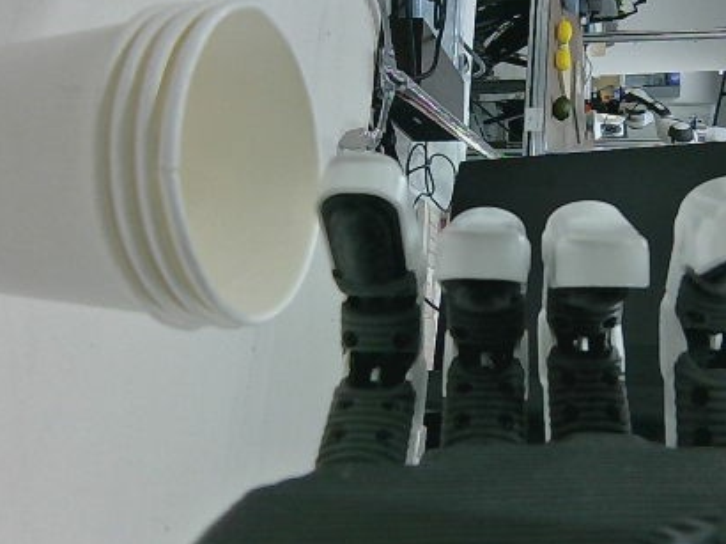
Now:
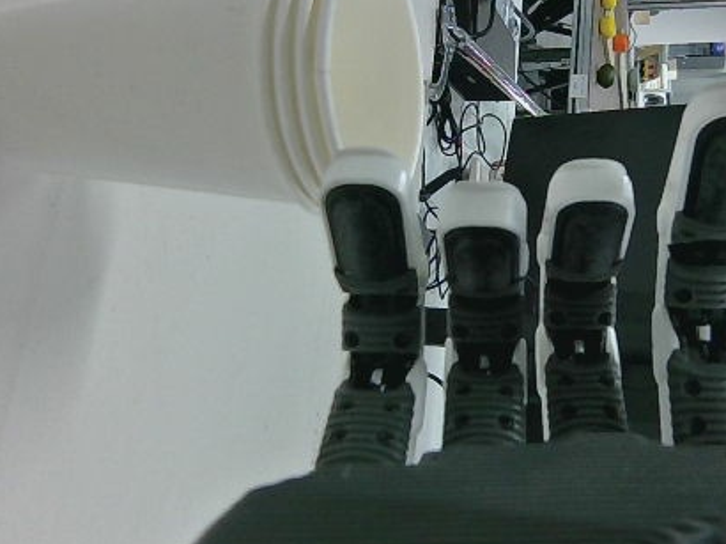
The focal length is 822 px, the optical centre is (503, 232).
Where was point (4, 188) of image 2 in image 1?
out of view
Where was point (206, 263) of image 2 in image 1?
[91, 350]
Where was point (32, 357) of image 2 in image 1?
out of view
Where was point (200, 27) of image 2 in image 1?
[26, 110]
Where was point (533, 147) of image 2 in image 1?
[481, 192]
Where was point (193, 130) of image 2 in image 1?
[19, 233]
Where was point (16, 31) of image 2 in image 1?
out of view
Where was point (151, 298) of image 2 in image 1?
[17, 399]
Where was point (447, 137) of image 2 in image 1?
hidden
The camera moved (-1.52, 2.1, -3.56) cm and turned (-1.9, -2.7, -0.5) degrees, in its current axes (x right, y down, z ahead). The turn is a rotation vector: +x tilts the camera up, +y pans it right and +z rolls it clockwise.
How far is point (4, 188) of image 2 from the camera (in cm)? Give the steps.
In image 1: out of view, so can't triangulate
Depth by eye ≈ 26.4 cm
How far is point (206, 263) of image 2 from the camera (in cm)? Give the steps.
In image 1: (91, 350)
Lens distortion: small
Without the rotation = (91, 350) rotated by (1.9, 2.7, 0.5) degrees = (139, 317)
Parallax in x = 139 − 206 = -67 px
Pixels from centre = 139 − 503 = -364 px
Depth = (focal length × move right − pixels from centre × move ahead) ÷ parallax = (822 × (-1.52) − (-364) × (-3.56)) ÷ (-67) = (-1249.44 − 1295.84) ÷ (-67) = -2545.28 ÷ (-67) = 38.0 cm
